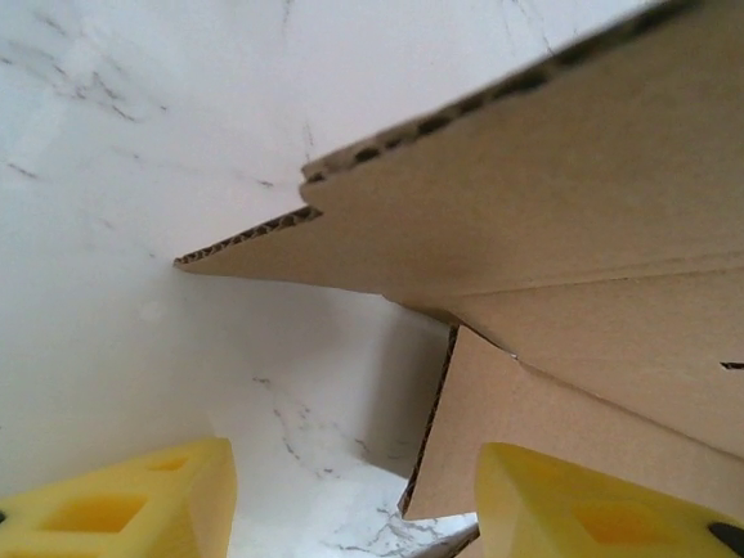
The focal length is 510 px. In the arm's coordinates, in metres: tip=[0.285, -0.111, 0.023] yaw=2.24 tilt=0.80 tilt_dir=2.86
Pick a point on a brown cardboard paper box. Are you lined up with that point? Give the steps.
Brown cardboard paper box: pixel (574, 212)
Where the gripper would land if it went straight down: (315, 442)
Offset right in the image ≈ -0.008 m, ignoring height (the point only appears right of the landing spot because of the viewpoint)
Offset up in the image ≈ 0.043 m
Image right, in the arm's axes = (cos(yaw), sin(yaw)) = (cos(2.24), sin(2.24)) = (-0.620, 0.784)
Image up, in the arm's axes = (-sin(yaw), cos(yaw)) = (-0.784, -0.620)
Move = offset right · image right + offset up · image up = -0.008 · (-0.620, 0.784) + 0.043 · (-0.784, -0.620) = (-0.029, -0.033) m
Target = tip + move = (0.285, -0.111) + (-0.029, -0.033) = (0.256, -0.144) m
Length of the move = √((-0.029)² + (-0.033)²) = 0.044 m
Lined up (within 0.02 m)? 0.044 ≥ 0.02, so no
